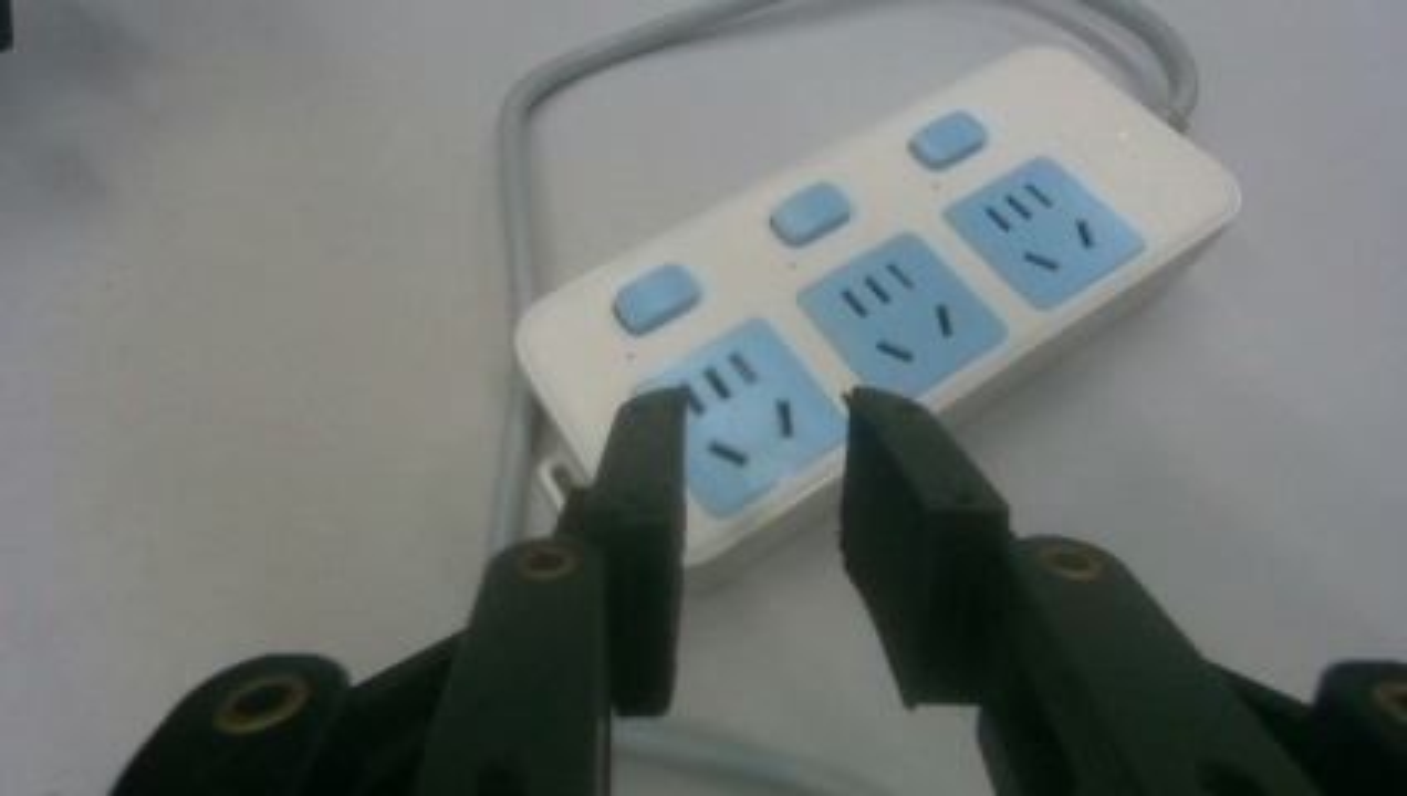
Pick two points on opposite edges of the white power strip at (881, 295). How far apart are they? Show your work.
Physical span ≈ 17.7 cm
Edges: (550, 483), (1173, 130)
Span in the image = √((1173 - 550)² + (483 - 130)²) = 716 px
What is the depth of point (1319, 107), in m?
0.219
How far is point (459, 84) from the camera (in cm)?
23.5
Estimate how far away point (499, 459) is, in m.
0.177
